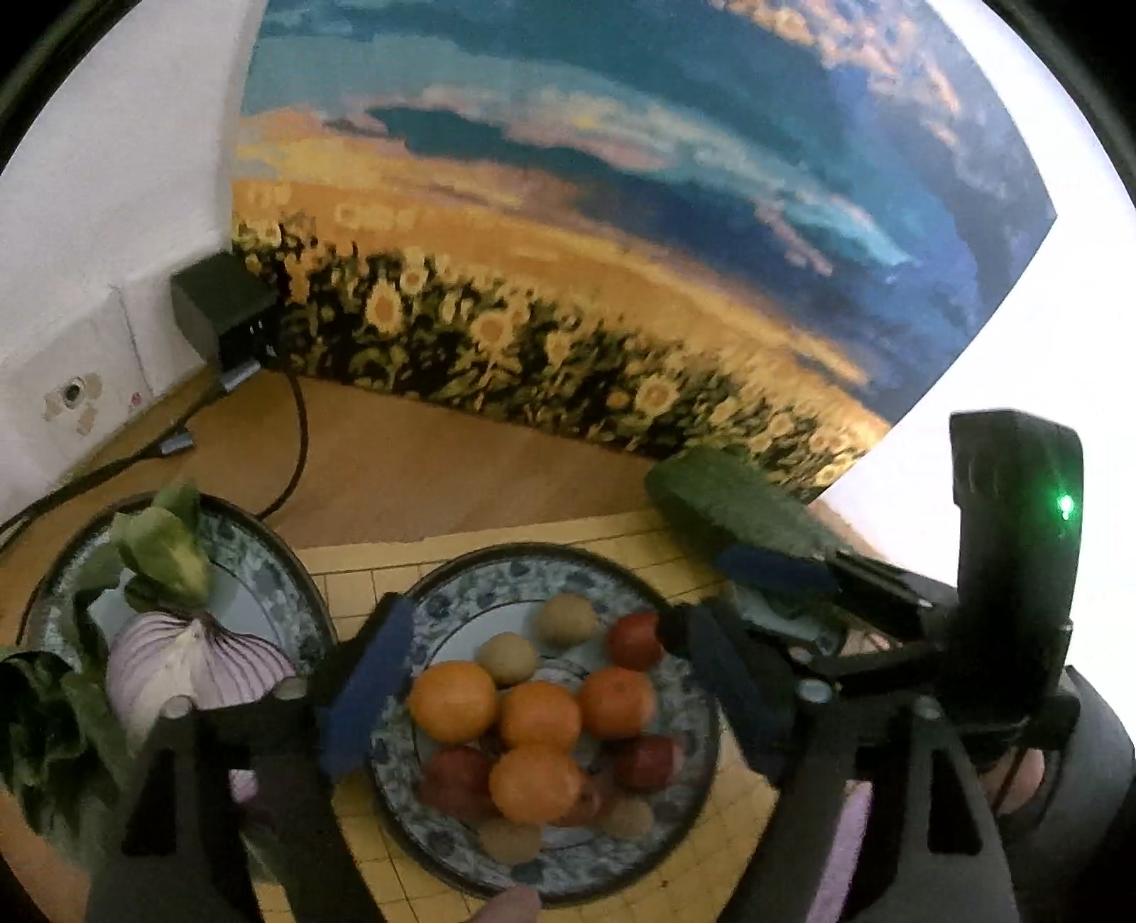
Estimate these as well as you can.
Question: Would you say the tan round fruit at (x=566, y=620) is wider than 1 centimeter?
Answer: yes

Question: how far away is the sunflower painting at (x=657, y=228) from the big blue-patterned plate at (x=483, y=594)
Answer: 19.5 centimeters

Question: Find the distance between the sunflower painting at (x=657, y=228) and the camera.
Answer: 18.0 centimeters

